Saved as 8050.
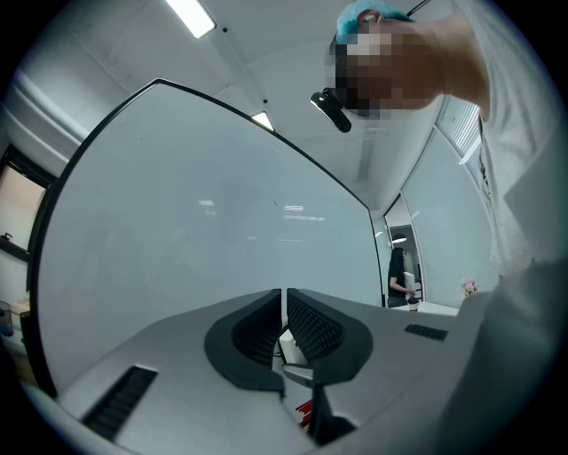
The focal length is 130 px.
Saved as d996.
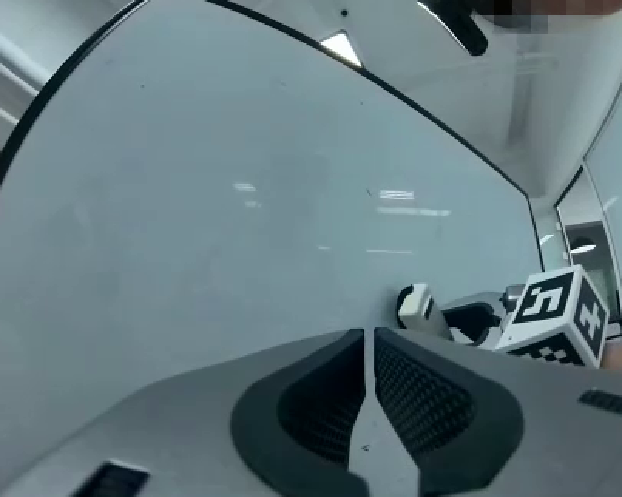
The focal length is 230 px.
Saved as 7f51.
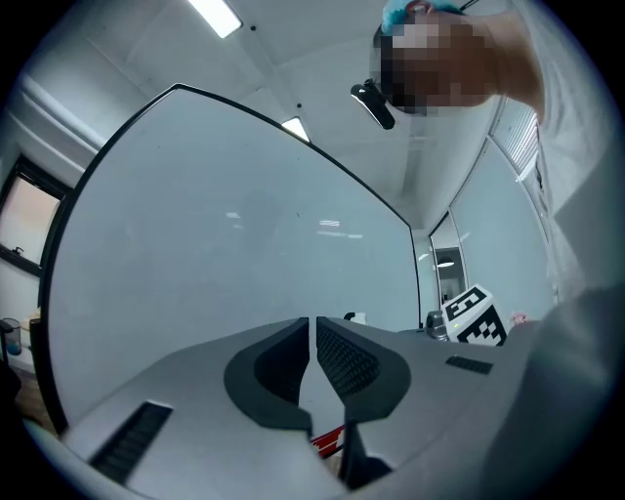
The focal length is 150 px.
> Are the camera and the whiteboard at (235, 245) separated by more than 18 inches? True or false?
False
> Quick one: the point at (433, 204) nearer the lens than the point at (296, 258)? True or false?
False
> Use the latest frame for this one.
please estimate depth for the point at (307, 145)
Approx. 15.1 inches
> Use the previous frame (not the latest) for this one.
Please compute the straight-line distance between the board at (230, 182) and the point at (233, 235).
Approx. 2.1 inches
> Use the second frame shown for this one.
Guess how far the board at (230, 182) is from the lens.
Approx. 9.1 inches
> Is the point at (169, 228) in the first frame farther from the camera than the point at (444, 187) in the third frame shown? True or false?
False
